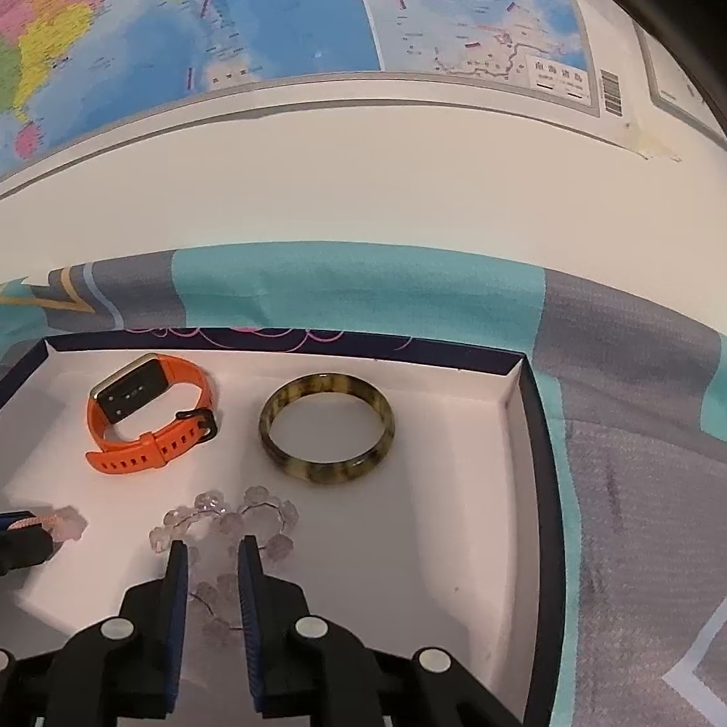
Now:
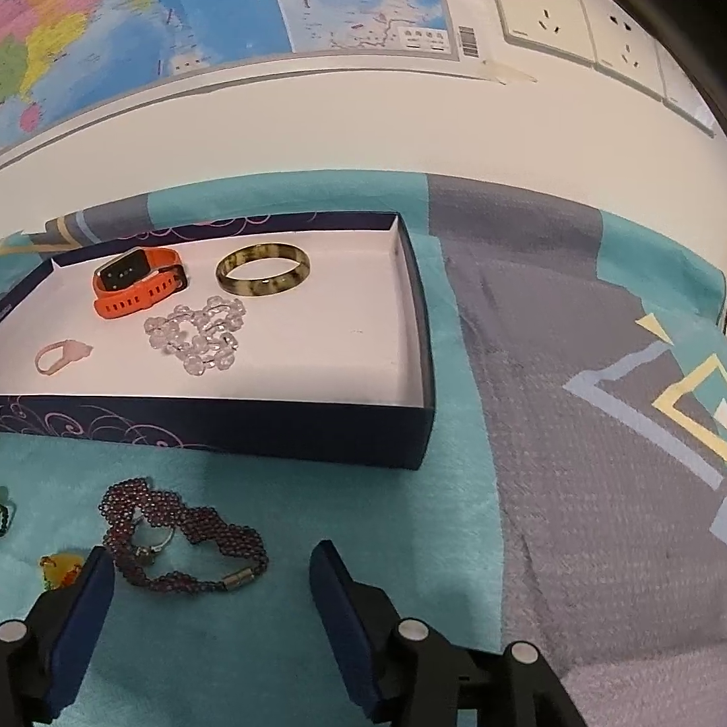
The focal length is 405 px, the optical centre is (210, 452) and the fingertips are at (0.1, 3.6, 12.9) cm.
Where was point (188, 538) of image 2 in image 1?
out of view
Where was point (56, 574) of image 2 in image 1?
out of view
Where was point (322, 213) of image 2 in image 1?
[418, 340]
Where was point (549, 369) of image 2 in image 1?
[658, 654]
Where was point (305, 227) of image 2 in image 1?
[391, 356]
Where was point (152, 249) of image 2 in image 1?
[172, 357]
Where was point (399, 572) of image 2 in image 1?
out of view
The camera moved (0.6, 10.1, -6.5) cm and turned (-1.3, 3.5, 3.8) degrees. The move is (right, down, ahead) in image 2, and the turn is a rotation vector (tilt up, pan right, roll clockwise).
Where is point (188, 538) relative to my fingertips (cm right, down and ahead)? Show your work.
Same point in image 1: out of view, so can't triangulate
Depth ≈ 14.2 cm
Right of the camera = (x - centre x) · depth / focal length = (188 - 210) · 14.2 / 405 = -0.8 cm
Down from the camera = (y - centre y) · depth / focal length = (538 - 452) · 14.2 / 405 = 3.0 cm
From the fingertips = (right, down, depth) - fingertips = (-0.8, 3.0, 14.2) - (0.1, 3.6, 12.9) = (-0.9, -0.6, 1.3) cm
Between the fingers? maybe
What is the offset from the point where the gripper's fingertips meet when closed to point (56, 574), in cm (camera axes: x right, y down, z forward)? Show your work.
Same point in image 1: out of view, so can't triangulate
Depth ≈ 13.6 cm
Right of the camera ≈ -5.7 cm
Down from the camera ≈ 4.4 cm
From the fingertips = (right, down, depth) - fingertips = (-5.7, 4.4, 13.6) - (0.1, 3.6, 12.9) = (-5.8, 0.8, 0.7) cm
Between the fingers? no
